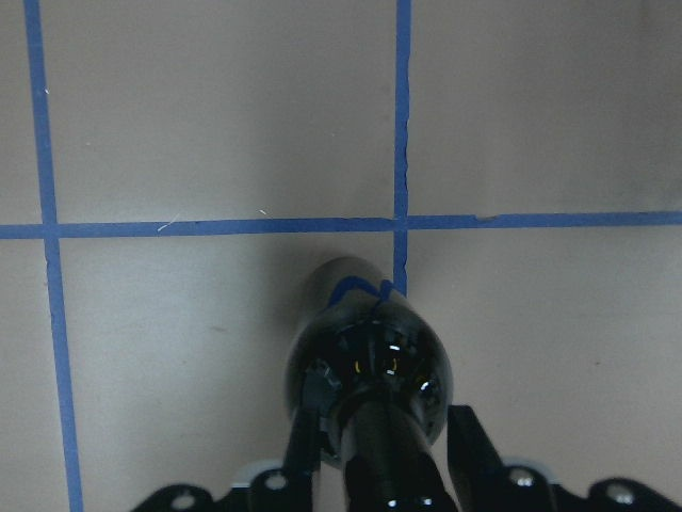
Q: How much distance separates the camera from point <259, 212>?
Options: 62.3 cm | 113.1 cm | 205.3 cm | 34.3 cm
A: 34.3 cm
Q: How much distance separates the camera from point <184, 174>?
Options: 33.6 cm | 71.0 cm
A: 33.6 cm
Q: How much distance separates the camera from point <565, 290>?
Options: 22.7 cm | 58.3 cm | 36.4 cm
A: 36.4 cm
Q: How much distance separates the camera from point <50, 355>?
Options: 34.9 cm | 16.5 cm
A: 34.9 cm
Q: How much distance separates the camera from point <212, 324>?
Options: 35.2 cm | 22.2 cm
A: 35.2 cm
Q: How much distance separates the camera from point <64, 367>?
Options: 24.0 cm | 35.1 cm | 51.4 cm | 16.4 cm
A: 35.1 cm
